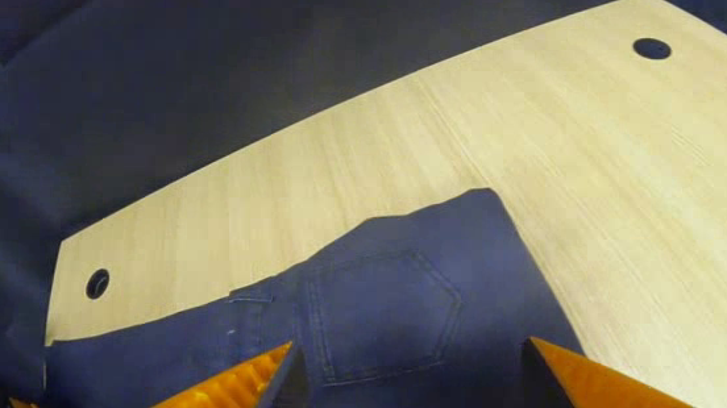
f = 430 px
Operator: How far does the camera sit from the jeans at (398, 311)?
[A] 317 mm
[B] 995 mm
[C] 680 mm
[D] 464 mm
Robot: A
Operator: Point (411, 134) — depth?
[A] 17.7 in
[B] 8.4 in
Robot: A
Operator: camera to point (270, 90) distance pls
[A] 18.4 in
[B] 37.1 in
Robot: A
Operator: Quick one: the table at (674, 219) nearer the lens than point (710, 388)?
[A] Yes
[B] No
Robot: B
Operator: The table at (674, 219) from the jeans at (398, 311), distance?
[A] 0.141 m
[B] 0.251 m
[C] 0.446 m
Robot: B
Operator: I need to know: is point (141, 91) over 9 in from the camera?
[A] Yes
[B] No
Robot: A
